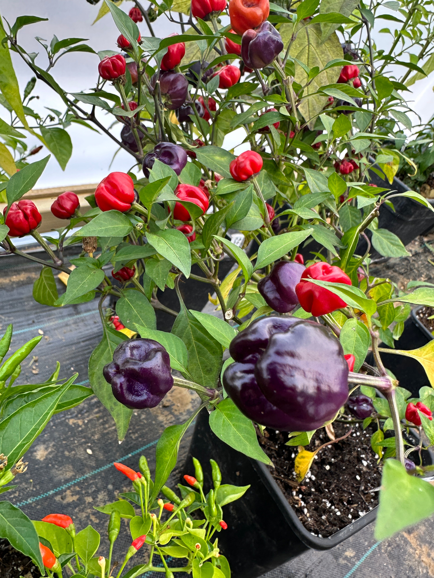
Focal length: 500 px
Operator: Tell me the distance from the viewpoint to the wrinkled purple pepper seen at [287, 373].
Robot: 15.8 cm
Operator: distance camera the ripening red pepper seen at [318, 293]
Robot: 19.1 cm
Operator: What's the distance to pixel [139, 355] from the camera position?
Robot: 21.7 cm
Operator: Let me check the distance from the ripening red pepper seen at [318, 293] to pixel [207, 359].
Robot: 9.2 cm
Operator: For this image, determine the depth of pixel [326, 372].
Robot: 16.0 cm
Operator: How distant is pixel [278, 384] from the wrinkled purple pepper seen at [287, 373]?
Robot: 0.4 cm
